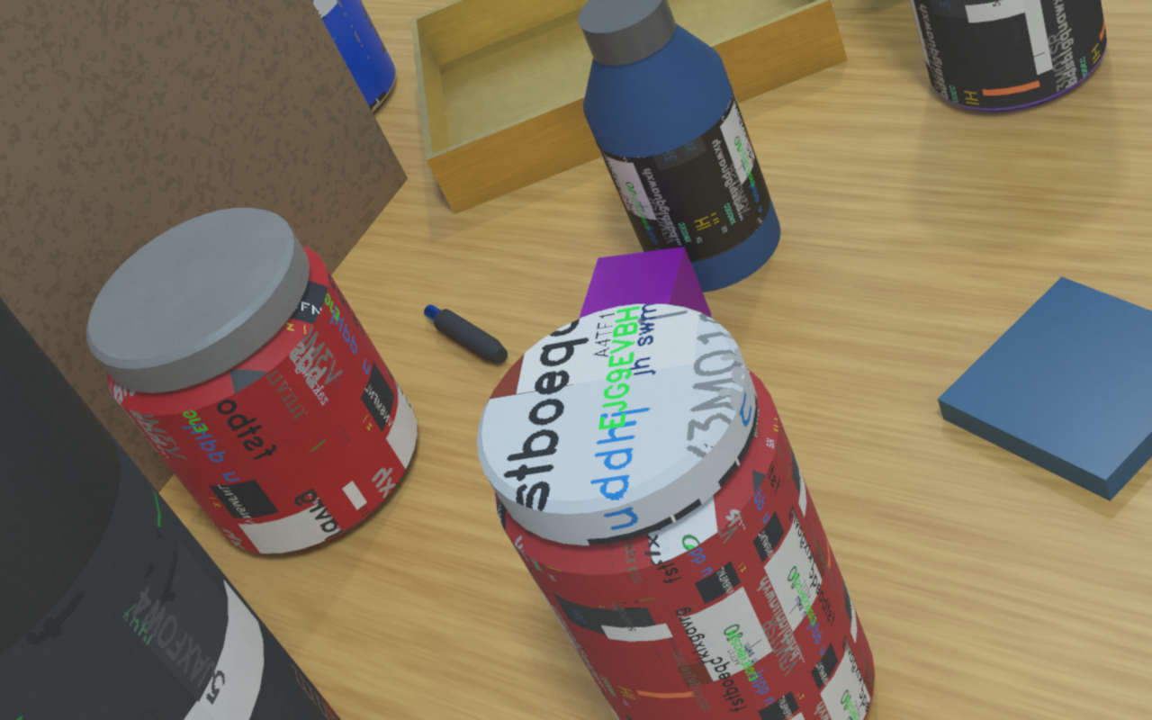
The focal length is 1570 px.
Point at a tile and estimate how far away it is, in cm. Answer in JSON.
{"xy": [1066, 388], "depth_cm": 46.6}
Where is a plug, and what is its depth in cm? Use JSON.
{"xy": [466, 334], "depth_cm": 58.8}
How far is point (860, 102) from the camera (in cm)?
61.8
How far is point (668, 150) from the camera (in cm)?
52.7
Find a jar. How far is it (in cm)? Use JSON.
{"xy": [253, 380], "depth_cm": 49.4}
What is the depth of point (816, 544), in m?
0.381
